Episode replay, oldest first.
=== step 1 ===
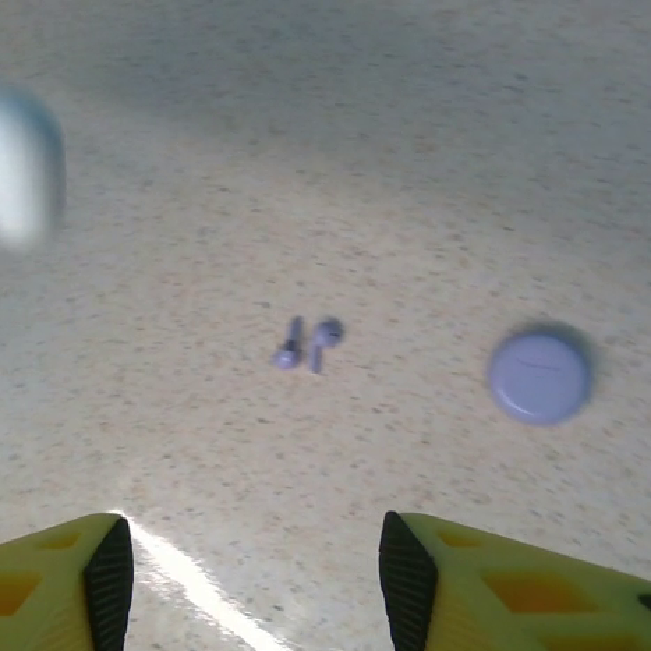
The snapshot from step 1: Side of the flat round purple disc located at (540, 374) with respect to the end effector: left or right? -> Right.
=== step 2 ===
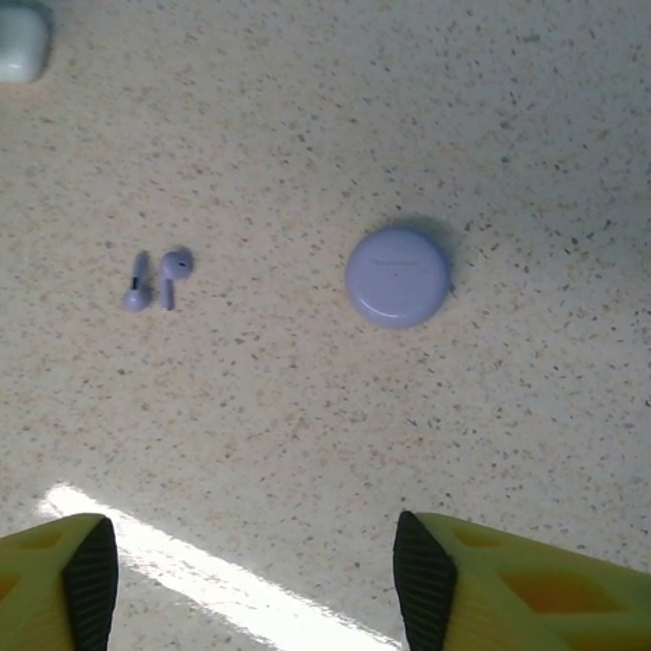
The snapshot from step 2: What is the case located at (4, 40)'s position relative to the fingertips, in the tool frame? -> Left: 14.7 cm, then up: 8.9 cm, then forward: 29.8 cm.
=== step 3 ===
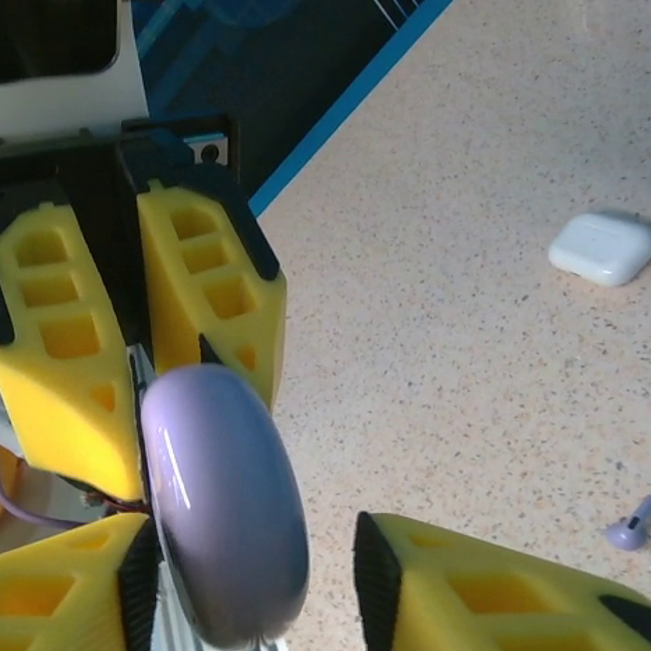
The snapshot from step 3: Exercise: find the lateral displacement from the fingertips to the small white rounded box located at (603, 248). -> Right: 22.8 cm.
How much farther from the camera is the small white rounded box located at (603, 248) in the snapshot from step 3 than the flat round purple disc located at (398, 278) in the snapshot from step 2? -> 9.5 cm.
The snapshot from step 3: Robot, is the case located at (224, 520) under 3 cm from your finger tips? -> Yes.
